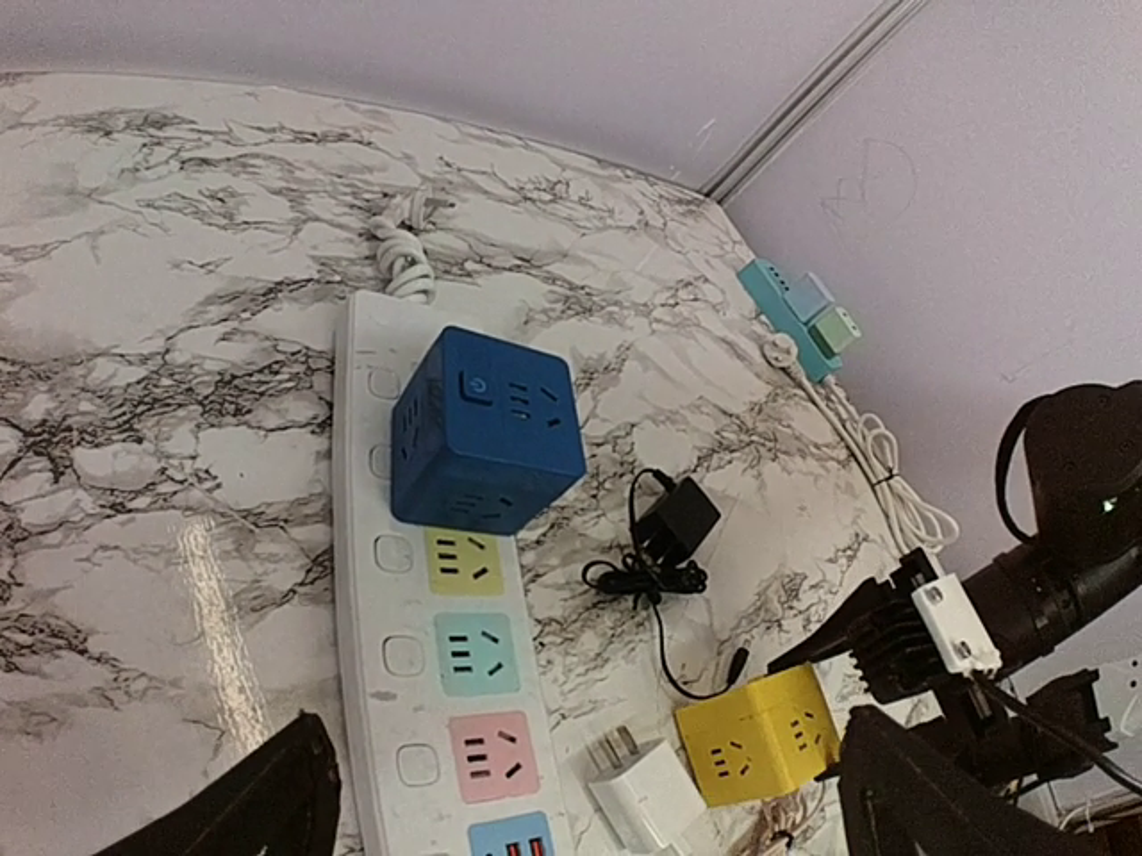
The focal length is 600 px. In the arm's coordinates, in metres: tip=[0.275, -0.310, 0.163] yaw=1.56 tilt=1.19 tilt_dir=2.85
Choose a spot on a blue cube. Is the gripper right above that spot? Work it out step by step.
Blue cube: pixel (486, 419)
Going straight down, the gripper lands at: (377, 786)
Gap right in the picture: about 0.005 m
Gap up in the picture: about 0.124 m
Picture right, in the arm's axes = (cos(yaw), sin(yaw)) = (cos(1.56), sin(1.56)) = (0.011, 1.000)
Picture up, in the arm's axes = (-sin(yaw), cos(yaw)) = (-1.000, 0.011)
Move = gap right * picture right + gap up * picture up = 0.005 * (0.011, 1.000) + 0.124 * (-1.000, 0.011) = (-0.124, 0.006) m
New position = tip + move = (0.275, -0.310) + (-0.124, 0.006) = (0.151, -0.304) m
Length of the move = sqrt((-0.124)^2 + 0.006^2) = 0.124 m
Lined up (within 0.02 m)? 0.124 >= 0.02, so no
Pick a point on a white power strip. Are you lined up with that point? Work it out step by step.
White power strip: pixel (454, 771)
Going straight down, the gripper lands at: (377, 786)
Gap right in the picture: about 0.029 m
Gap up in the picture: about 0.010 m
Picture right, in the arm's axes = (cos(yaw), sin(yaw)) = (cos(1.56), sin(1.56)) = (0.011, 1.000)
Picture up, in the arm's axes = (-sin(yaw), cos(yaw)) = (-1.000, 0.011)
Move = gap right * picture right + gap up * picture up = 0.029 * (0.011, 1.000) + 0.010 * (-1.000, 0.011) = (-0.010, 0.029) m
New position = tip + move = (0.275, -0.310) + (-0.010, 0.029) = (0.265, -0.281) m
Length of the move = sqrt((-0.010)^2 + 0.029^2) = 0.031 m
Lined up (within 0.02 m)? 0.031 >= 0.02, so no
